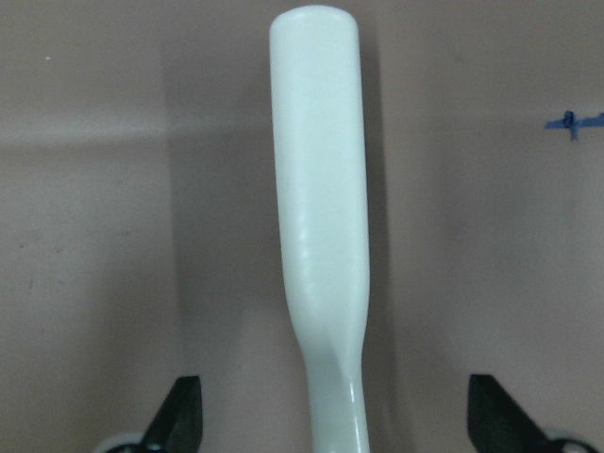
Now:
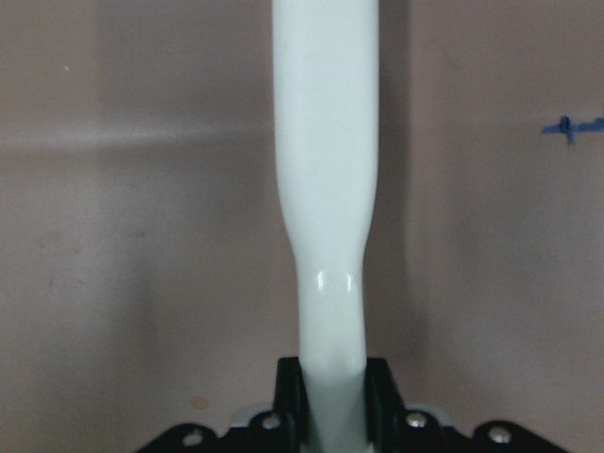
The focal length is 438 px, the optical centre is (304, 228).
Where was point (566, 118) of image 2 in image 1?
[570, 113]
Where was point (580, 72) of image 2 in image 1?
[585, 65]
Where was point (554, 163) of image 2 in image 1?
[558, 160]
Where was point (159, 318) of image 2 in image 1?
[145, 321]
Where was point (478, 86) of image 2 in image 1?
[480, 79]
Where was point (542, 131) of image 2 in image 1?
[544, 126]
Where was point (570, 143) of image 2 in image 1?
[573, 139]
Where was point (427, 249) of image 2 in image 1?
[427, 249]
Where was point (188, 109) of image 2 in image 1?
[176, 102]
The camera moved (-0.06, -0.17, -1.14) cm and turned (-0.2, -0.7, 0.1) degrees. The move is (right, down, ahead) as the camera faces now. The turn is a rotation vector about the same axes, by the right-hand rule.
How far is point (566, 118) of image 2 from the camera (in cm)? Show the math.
In image 1: (570, 113)
Lens distortion: small
Corrected for the turn = (570, 113) rotated by (0.2, 0.7, -0.1) degrees = (577, 110)
Parallax in x = 577 - 566 = 11 px
Pixels from centre = 577 - 304 = 273 px
Depth = (focal length × move right - pixels from centre × move ahead) / parallax = (438 × (-0.06) - 273 × (-1.14)) / 11 = (-26.28 - (-311.22)) / 11 = 284.94 / 11 = 25.9 cm
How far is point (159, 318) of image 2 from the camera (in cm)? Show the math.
In image 1: (145, 321)
Lens distortion: small
Corrected for the turn = (145, 321) rotated by (0.2, 0.7, -0.1) degrees = (151, 319)
Parallax in x = 151 - 159 = -8 px, too small to triangulate
Estimated depth ≈ 25.0 cm
